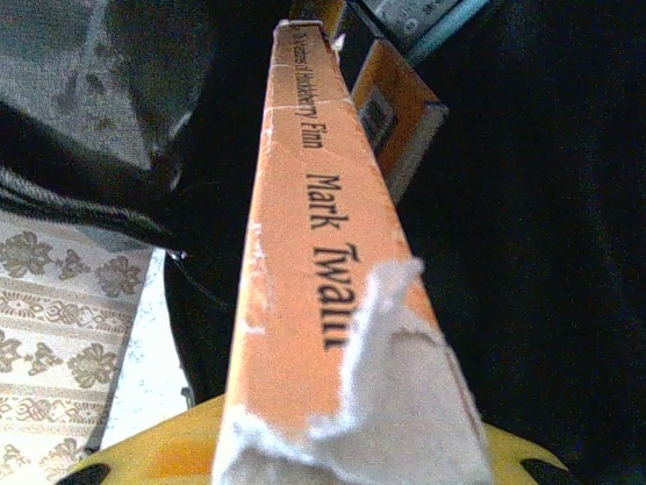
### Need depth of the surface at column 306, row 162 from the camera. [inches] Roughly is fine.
3 inches

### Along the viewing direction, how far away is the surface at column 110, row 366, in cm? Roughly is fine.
71 centimeters

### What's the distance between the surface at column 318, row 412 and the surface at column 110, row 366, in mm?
772 millimeters

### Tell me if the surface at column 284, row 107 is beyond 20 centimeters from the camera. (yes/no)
no

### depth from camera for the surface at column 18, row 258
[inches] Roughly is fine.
25 inches

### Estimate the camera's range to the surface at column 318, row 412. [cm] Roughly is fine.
4 centimeters

